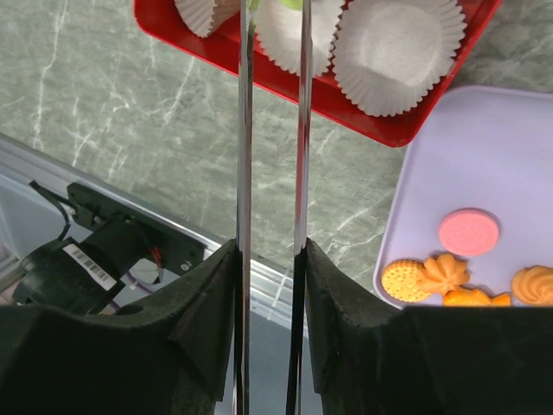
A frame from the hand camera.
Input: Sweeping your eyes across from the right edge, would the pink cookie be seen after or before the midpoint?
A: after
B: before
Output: B
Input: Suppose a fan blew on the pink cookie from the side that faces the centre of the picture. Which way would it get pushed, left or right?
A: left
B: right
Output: B
